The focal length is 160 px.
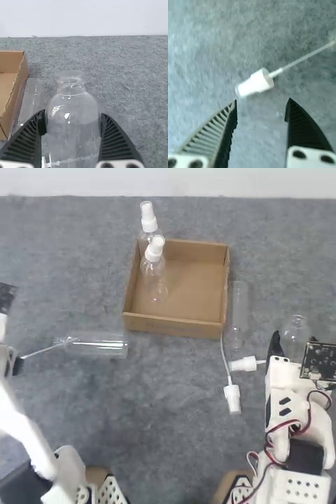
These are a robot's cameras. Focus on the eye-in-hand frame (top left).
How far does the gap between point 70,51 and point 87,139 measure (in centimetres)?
31.7

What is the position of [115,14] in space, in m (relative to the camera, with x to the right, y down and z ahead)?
(0.089, -0.199, 0.457)

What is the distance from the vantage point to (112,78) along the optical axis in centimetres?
35.0

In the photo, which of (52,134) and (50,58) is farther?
(50,58)

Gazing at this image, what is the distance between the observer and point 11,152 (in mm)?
81

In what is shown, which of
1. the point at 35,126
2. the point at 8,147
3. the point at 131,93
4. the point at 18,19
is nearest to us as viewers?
the point at 8,147

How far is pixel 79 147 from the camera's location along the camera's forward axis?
0.131 meters

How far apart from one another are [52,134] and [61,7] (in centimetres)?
38.1

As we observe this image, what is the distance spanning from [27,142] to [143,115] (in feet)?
0.786

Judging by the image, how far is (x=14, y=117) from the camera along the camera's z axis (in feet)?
0.782

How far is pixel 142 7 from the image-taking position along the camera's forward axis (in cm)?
45.8

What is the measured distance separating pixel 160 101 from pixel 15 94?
265 mm

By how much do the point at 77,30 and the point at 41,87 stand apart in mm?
247

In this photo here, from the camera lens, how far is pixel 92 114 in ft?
0.431

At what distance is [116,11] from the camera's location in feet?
1.484

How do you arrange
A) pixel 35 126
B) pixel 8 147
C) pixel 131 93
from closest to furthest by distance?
pixel 8 147 → pixel 35 126 → pixel 131 93

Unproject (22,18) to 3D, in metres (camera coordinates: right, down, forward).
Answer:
(-0.165, -0.177, 0.418)

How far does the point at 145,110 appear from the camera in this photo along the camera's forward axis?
0.295 m

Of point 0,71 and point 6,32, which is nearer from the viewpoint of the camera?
point 0,71

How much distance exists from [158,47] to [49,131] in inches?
17.38

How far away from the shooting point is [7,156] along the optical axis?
0.254ft

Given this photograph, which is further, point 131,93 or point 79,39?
point 79,39

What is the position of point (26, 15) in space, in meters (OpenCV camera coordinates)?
(-0.153, -0.183, 0.417)
